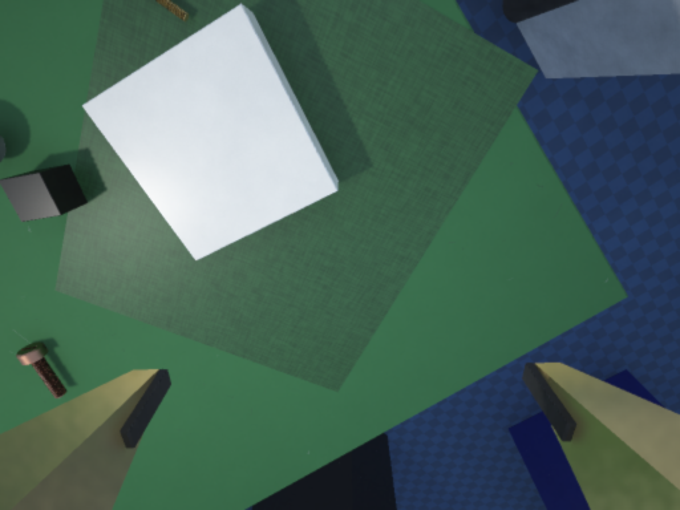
From the camera's viewpoint, the farther of the block located at 44,193 and the bolt located at 43,367 is the bolt.
Of the spot at pixel 315,441 and the box located at 215,136, the one nearer the lens is the box located at 215,136.
Comparing how far the spot at pixel 137,485 and the spot at pixel 595,164 are from the camera, the farther is the spot at pixel 595,164.
The Euclidean distance from the bolt located at 43,367 to the spot at pixel 569,356 measures fifty-nine inches.
The box located at 215,136 and the block located at 44,193 are five inches apart.
The spot at pixel 446,452 appears at a camera distance of sixty-one inches.
Of the spot at pixel 310,401 and the spot at pixel 569,356, the more remote from the camera is the spot at pixel 569,356.
The actual distance between the spot at pixel 315,441 and the spot at pixel 137,485 is close to nine inches.
